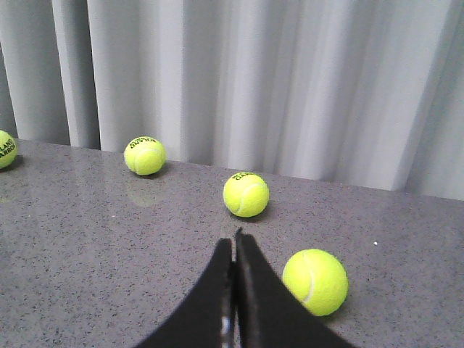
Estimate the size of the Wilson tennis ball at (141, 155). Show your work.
True size ≈ 6.8 cm
Edge pixels: (124, 155), (165, 155)
Size in pixels = 165 - 124 = 41 px
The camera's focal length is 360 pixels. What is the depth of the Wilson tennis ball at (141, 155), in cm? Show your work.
Depth = focal length · true size / size in pixels = 360 · 6.8 / 41 = 59.7 cm
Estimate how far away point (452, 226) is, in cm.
55.6
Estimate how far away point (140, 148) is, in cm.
59.1
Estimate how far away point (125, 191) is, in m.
0.574
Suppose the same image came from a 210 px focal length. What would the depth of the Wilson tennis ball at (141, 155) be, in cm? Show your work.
Depth = focal length · true size / size in pixels = 210 · 6.8 / 41 = 34.8 cm
